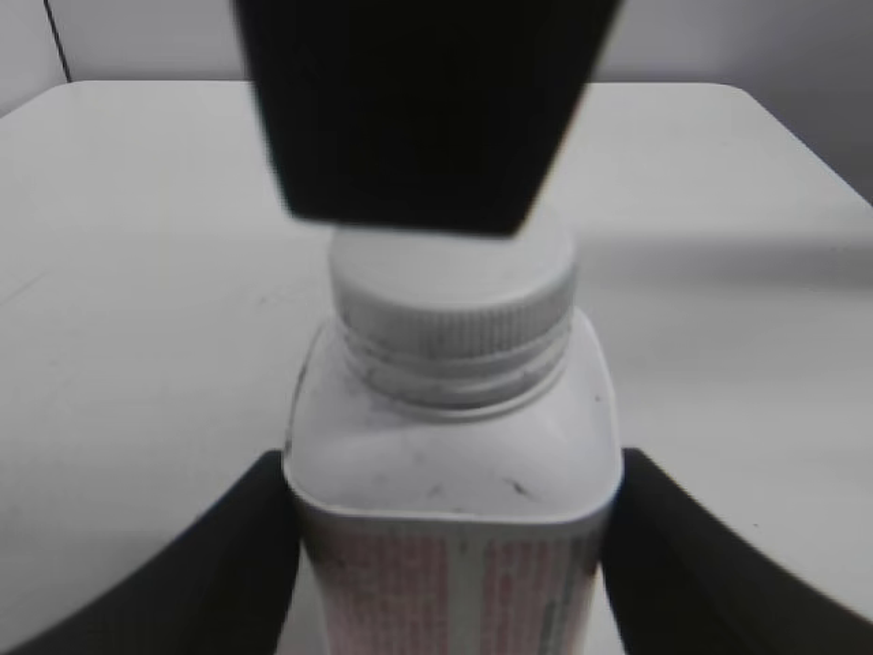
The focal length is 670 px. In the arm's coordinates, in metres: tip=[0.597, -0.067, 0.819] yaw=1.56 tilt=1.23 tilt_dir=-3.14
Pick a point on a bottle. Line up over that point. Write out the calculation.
Bottle: pixel (450, 580)
Spot straight below the gripper: (449, 482)
Offset right in the picture ≈ 0.000 m
Offset up in the picture ≈ -0.019 m
Picture right, in the arm's axes = (cos(yaw), sin(yaw)) = (cos(1.56), sin(1.56)) = (0.011, 1.000)
Picture up, in the arm's axes = (-sin(yaw), cos(yaw)) = (-1.000, 0.011)
Move = offset right × picture right + offset up × picture up = 0.000 × (0.011, 1.000) + (-0.019) × (-1.000, 0.011) = (0.019, 0.000) m
Goal = tip + move = (0.597, -0.067) + (0.019, 0.000) = (0.616, -0.067) m
Distance to move = √(0.019² + 0.000²) = 0.019 m
Lined up already (within 0.02 m)? 0.019 < 0.02, so yes
